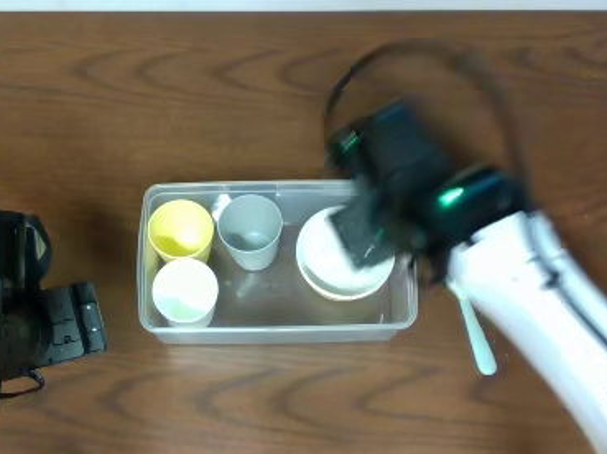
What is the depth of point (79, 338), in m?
0.647
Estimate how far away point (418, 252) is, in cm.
55.6
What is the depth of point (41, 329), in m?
0.617
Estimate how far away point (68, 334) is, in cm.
64.8
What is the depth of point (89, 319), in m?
0.668
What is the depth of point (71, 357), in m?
0.647
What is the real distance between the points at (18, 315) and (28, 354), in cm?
3.3
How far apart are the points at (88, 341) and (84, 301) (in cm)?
3.6
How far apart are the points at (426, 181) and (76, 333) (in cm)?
31.8
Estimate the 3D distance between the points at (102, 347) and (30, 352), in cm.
8.4
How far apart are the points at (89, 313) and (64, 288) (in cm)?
3.4
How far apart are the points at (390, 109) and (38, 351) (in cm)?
34.0
